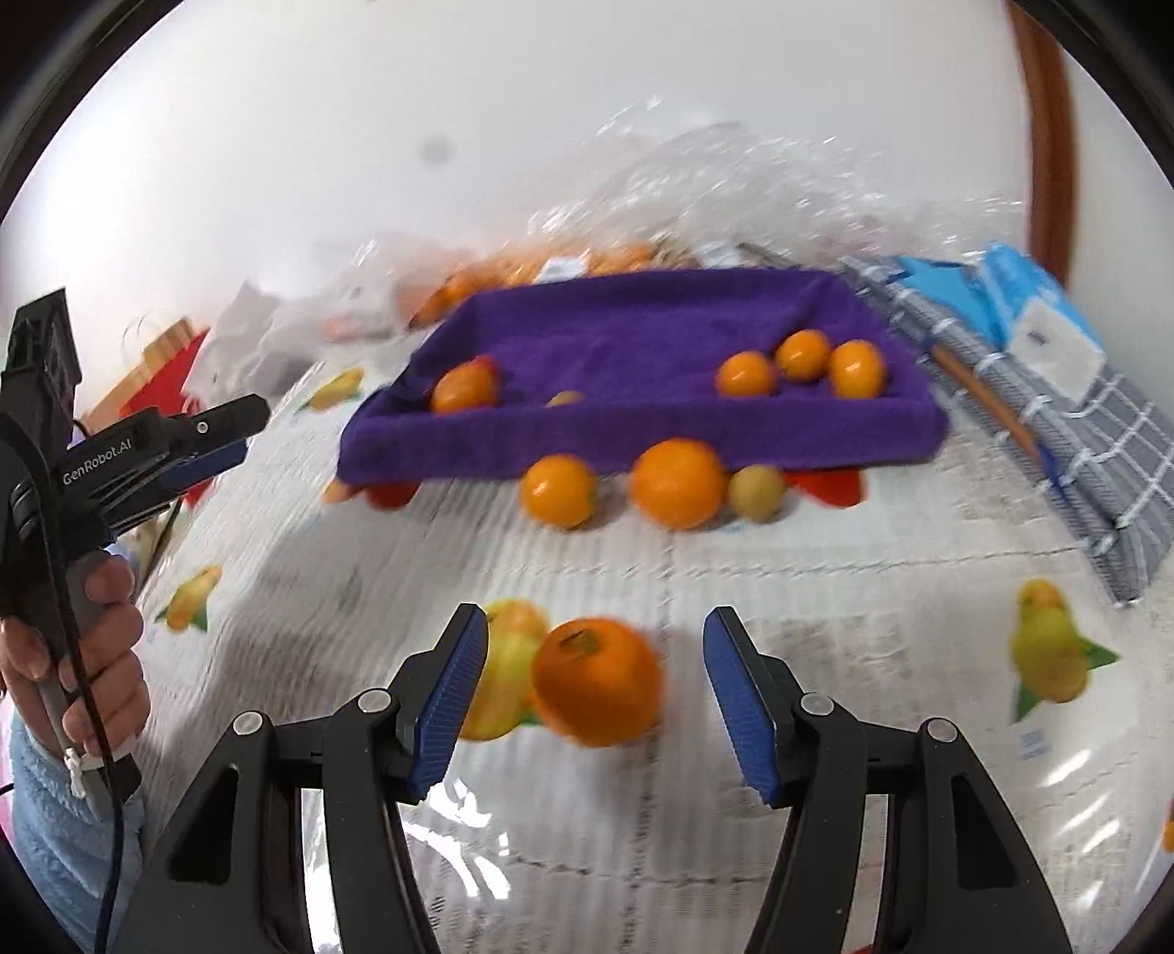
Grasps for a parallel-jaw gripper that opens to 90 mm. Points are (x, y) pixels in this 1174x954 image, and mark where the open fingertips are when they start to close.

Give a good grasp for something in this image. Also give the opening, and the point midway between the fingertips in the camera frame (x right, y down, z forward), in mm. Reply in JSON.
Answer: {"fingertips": [[517, 733], [688, 660]], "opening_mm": 63, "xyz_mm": [2, 66, 140]}

